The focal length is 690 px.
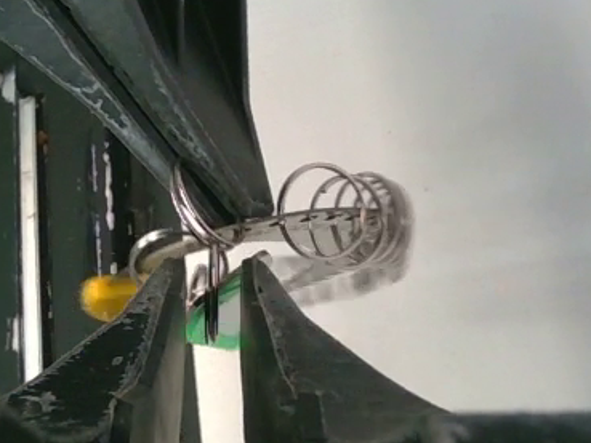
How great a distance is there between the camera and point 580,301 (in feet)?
1.148

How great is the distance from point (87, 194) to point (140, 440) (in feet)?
1.164

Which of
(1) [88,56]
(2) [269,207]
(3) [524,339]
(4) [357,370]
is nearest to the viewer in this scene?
(4) [357,370]

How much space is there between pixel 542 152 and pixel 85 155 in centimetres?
25.5

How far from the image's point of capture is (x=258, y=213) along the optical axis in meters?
0.152

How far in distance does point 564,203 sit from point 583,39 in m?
0.092

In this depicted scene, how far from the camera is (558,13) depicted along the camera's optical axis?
0.385 m

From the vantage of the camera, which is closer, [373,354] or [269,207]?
[269,207]

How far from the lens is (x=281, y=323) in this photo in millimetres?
104

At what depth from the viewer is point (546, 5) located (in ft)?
1.269

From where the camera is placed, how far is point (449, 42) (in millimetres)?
390

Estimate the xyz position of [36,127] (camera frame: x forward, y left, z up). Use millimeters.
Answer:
(413, 162, 59)

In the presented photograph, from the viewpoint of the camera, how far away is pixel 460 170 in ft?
1.222

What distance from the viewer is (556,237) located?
1.175ft

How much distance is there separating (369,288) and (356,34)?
14.7 centimetres

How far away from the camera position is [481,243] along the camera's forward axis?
1.190 ft

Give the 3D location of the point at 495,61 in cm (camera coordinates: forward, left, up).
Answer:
(38.4, -10.7, 8.7)

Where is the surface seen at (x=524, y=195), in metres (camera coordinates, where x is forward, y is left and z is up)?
(0.365, -0.115, 0.013)

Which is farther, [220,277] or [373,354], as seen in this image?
[373,354]

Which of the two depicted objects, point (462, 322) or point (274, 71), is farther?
point (274, 71)

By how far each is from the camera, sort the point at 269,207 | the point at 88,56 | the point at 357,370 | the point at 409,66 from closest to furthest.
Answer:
the point at 357,370 < the point at 88,56 < the point at 269,207 < the point at 409,66

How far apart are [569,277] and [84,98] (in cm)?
28.3

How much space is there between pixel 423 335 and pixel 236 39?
23.0 cm
